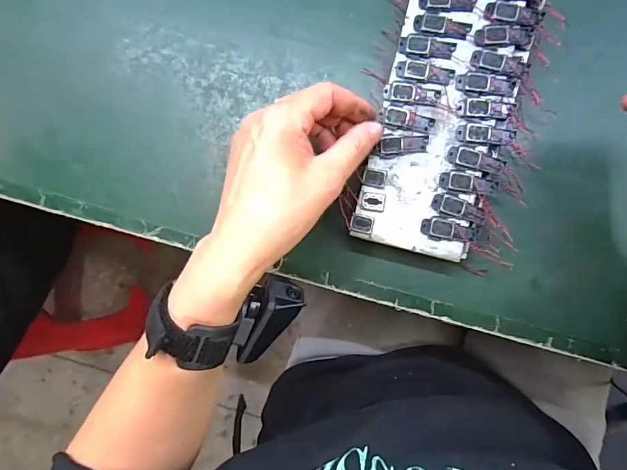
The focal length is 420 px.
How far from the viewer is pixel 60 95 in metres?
0.375

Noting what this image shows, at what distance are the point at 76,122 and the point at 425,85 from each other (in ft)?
0.957

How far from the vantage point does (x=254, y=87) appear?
0.340m

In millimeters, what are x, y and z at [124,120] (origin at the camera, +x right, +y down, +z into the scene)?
(-155, -96, 363)

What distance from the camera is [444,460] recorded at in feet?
0.833

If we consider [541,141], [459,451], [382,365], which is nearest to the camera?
[459,451]

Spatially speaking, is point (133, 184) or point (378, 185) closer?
point (378, 185)

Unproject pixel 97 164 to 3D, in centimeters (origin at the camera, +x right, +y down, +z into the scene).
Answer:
(-18.0, -6.0, 37.0)

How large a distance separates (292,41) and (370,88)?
7.5cm

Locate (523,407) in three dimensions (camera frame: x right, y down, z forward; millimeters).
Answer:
(205, 168, 389)

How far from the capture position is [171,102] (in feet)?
1.155

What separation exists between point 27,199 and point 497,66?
0.389 m

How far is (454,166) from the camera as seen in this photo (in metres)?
0.287

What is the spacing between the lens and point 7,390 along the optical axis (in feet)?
4.169

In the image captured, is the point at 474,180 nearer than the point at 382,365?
Yes

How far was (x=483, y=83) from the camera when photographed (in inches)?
11.02

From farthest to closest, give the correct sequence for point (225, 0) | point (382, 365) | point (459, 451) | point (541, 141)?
point (382, 365) > point (225, 0) > point (541, 141) > point (459, 451)

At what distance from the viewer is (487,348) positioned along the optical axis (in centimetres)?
46.8

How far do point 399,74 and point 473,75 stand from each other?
5.2 centimetres

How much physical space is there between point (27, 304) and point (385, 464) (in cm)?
61.4

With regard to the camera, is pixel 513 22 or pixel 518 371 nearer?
pixel 513 22

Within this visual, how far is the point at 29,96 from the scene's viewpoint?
1.245 feet

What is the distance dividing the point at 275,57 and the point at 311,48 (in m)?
0.030
